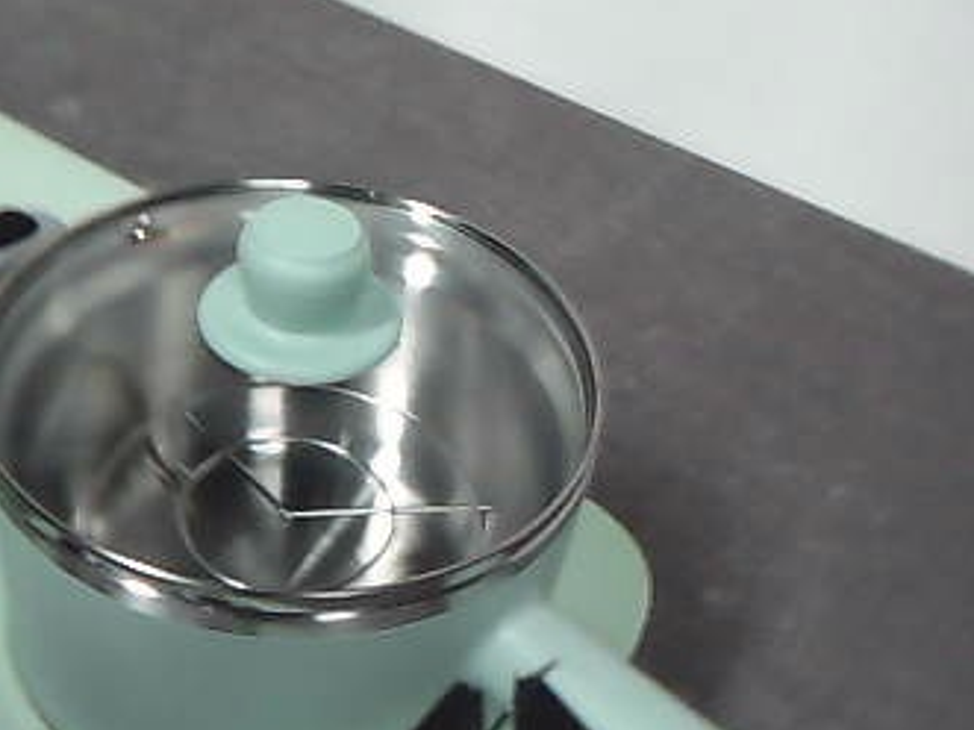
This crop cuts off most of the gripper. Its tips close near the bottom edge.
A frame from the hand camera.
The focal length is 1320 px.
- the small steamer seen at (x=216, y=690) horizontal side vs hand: Left.
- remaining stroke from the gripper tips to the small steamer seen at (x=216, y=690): 6.0 inches.
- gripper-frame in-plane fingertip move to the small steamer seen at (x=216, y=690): 2.5 inches to the left; 3.8 inches down.
